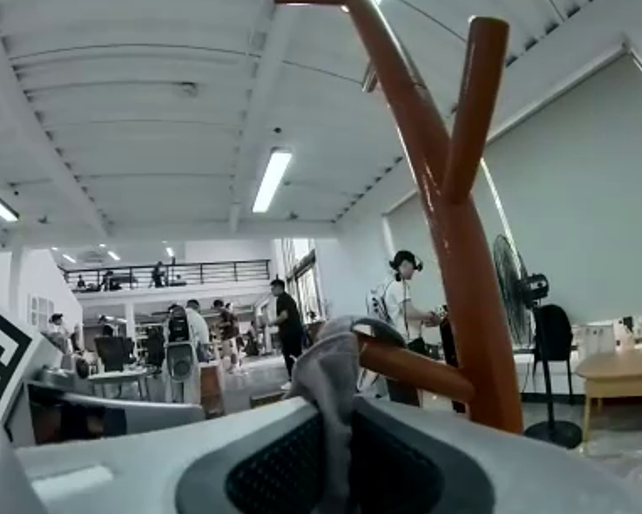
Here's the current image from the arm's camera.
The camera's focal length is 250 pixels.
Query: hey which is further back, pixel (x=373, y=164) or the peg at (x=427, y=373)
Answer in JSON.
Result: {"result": "pixel (x=373, y=164)"}
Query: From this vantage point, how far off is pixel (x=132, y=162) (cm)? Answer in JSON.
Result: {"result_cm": 230.4}
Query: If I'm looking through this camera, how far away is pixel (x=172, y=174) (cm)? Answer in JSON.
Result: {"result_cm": 264.8}
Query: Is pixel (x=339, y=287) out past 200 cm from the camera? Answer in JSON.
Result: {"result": true}
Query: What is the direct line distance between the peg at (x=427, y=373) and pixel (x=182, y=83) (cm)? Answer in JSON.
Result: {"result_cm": 232.6}
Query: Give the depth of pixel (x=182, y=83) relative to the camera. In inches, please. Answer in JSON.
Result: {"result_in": 64.4}
